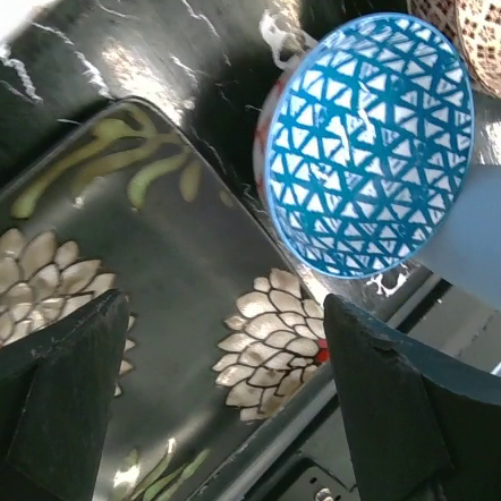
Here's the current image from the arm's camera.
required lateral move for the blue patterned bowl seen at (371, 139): right
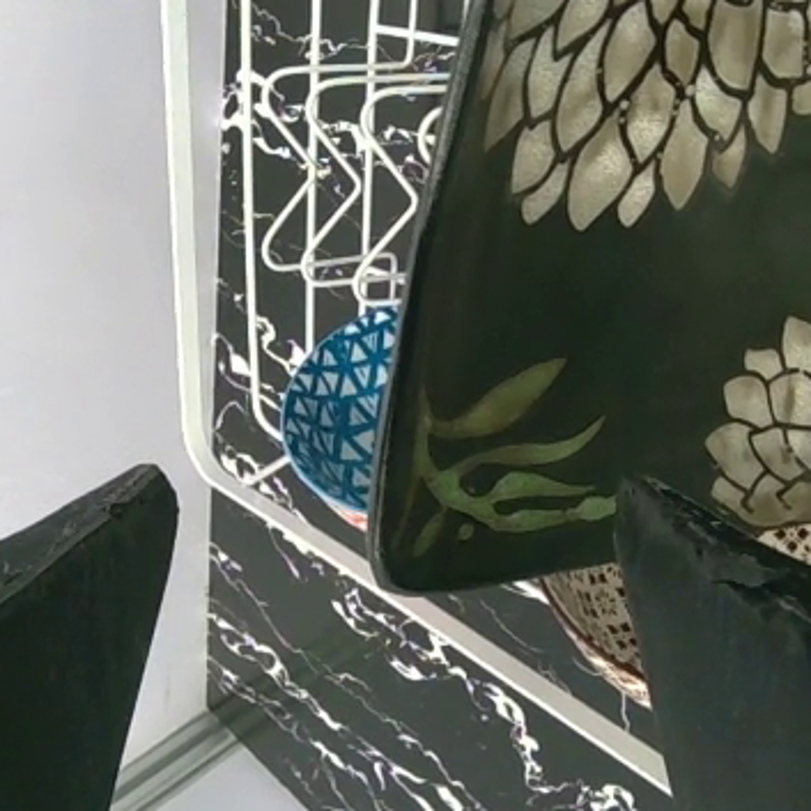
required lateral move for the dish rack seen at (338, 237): left
